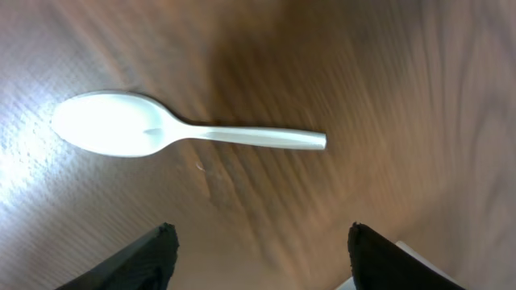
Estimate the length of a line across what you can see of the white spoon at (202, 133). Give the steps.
Physical size: about 17.2 cm
Endpoints: (54, 115), (322, 149)
Size in pixels = sqrt((322 - 54)^2 + (149 - 115)^2) = 270 px
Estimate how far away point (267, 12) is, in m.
0.16
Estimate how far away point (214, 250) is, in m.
0.21
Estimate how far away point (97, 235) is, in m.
0.17
